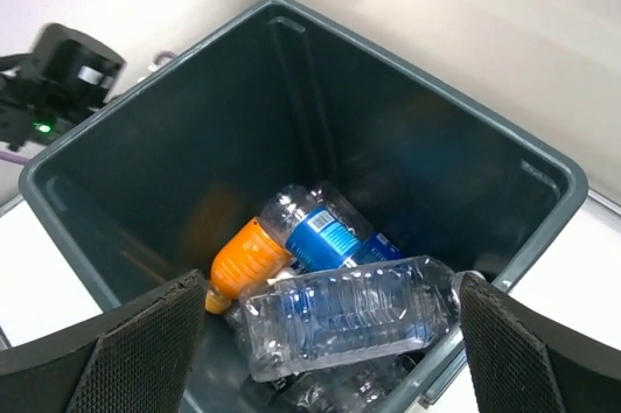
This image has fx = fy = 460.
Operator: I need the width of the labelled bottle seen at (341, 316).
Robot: Width-wise, the labelled bottle seen at (341, 316) comes in at 7.9 centimeters.
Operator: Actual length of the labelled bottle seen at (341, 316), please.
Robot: Taking its longest dimension, the labelled bottle seen at (341, 316) measures about 17.7 centimeters.
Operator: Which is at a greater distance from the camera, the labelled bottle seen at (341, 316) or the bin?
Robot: Checking the labelled bottle seen at (341, 316) against the bin, the farther from the camera turns out to be the bin.
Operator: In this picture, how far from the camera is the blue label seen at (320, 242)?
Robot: The distance between the lens and the blue label seen at (320, 242) is 48.1 centimeters.
